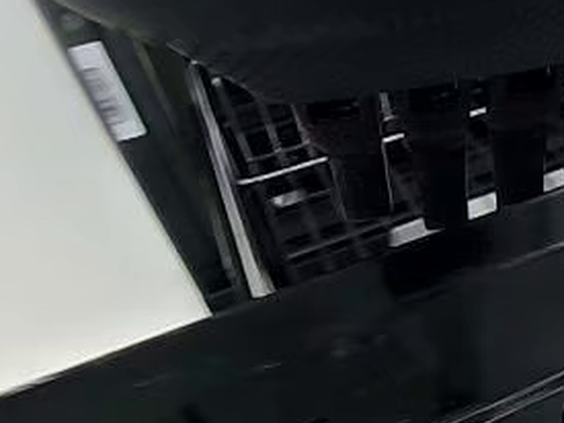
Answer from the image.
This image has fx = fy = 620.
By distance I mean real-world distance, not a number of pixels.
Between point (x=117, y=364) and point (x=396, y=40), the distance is 0.081 m.
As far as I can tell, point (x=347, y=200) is 0.127 m from the camera.
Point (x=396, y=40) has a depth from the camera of 0.073 m.
